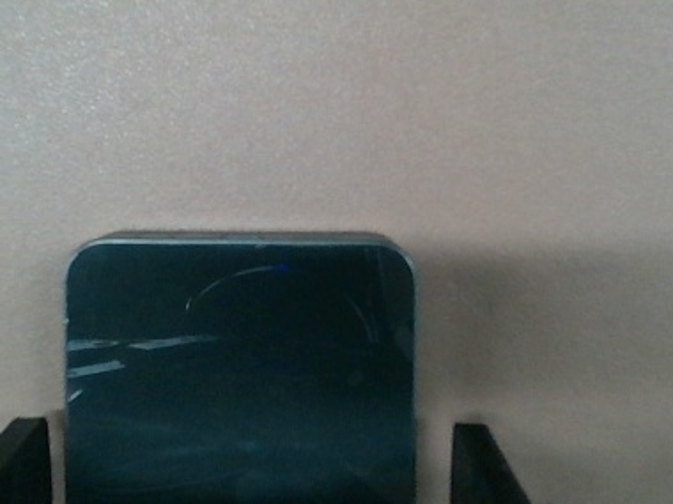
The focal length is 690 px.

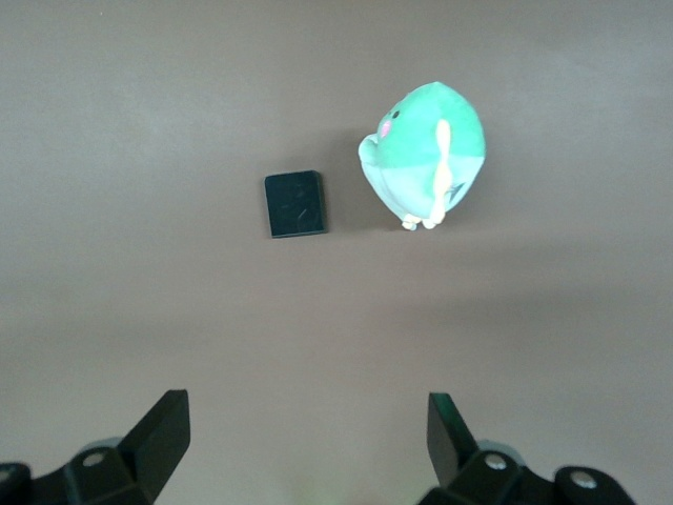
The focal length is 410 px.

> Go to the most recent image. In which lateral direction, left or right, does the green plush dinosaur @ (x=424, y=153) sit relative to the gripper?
Right.
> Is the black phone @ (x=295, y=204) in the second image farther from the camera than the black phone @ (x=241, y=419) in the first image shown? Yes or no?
Yes.
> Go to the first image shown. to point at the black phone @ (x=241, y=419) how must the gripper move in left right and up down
2 millimetres left and 15 millimetres up.
